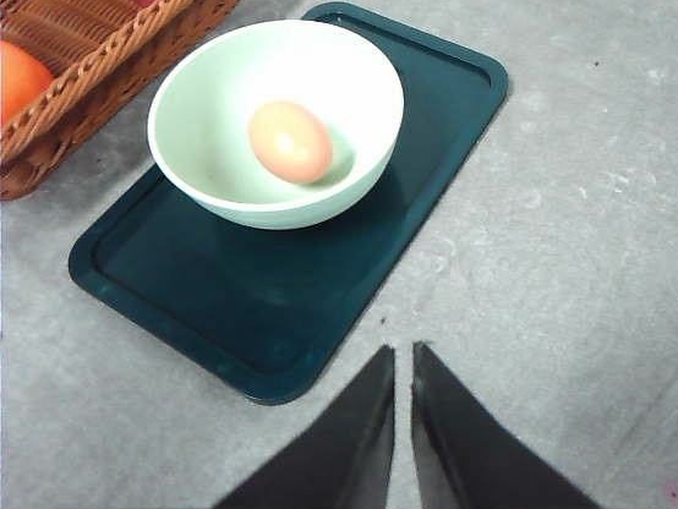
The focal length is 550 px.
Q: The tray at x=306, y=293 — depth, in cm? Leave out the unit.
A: 30.3
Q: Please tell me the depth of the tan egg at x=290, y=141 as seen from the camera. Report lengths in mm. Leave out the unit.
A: 307
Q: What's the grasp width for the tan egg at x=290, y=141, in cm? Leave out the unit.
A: 5.3
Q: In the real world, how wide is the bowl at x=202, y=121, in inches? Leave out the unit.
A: 5.0
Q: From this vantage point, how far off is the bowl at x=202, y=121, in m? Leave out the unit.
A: 0.318
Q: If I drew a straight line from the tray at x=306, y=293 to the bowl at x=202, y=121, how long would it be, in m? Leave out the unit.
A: 0.116
